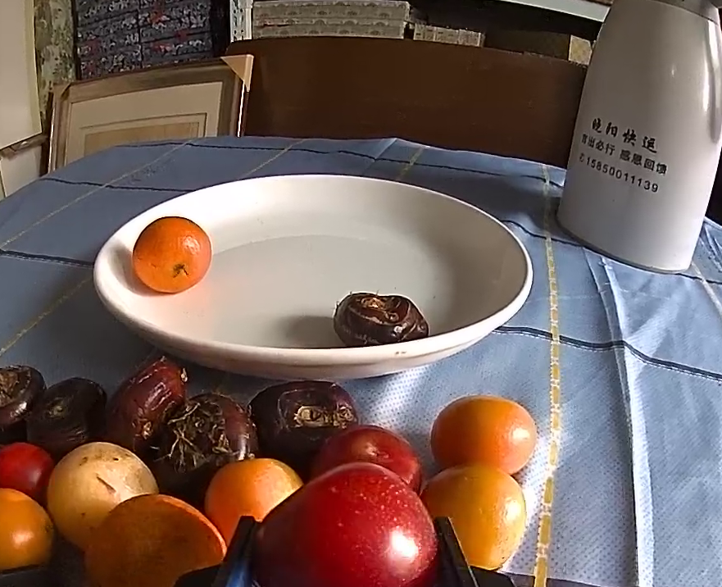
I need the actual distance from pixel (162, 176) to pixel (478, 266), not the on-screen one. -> 0.388 m
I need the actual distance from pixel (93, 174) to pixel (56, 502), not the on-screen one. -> 0.532 m
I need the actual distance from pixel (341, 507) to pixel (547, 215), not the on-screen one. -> 0.434 m
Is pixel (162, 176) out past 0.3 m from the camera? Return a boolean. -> true
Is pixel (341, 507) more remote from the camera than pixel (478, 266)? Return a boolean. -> false
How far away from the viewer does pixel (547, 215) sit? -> 0.468 m
